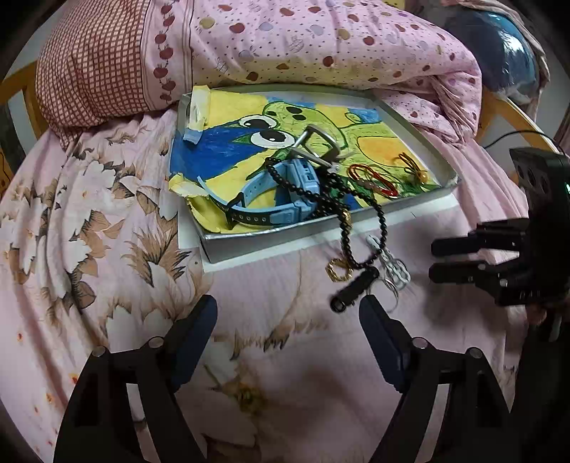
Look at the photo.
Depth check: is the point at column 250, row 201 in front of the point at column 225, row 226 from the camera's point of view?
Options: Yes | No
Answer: No
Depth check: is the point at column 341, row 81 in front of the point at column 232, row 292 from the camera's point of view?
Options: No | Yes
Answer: No
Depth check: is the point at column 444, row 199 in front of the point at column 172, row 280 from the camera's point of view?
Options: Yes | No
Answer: No
